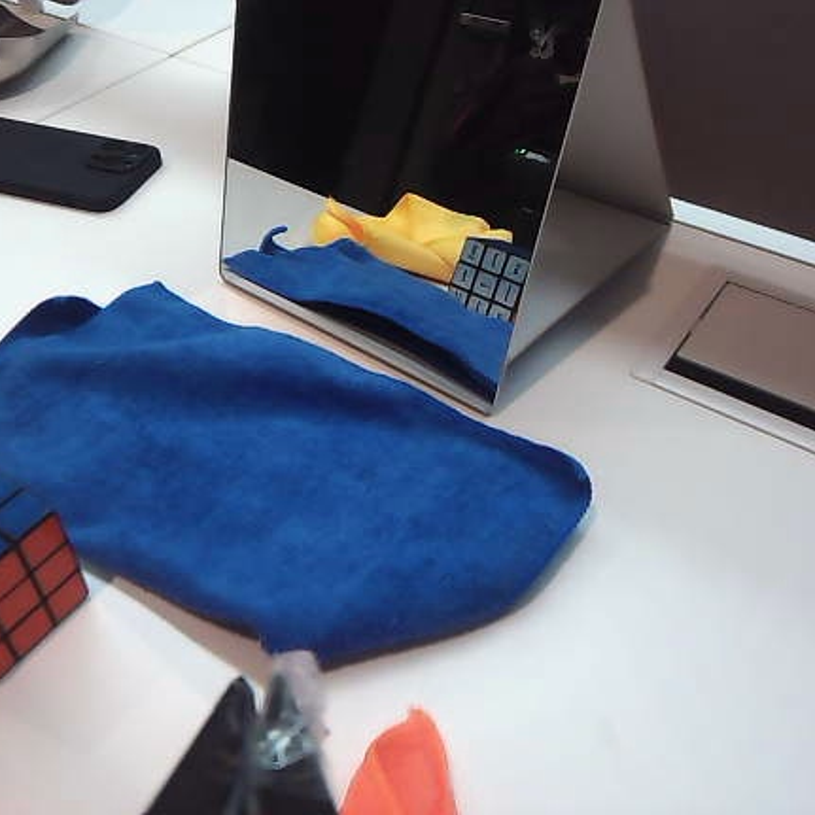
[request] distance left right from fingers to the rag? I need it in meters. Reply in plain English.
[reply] It comes to 0.042m to the left.
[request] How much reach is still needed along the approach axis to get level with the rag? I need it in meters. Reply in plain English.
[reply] About 0.261m along the axis.
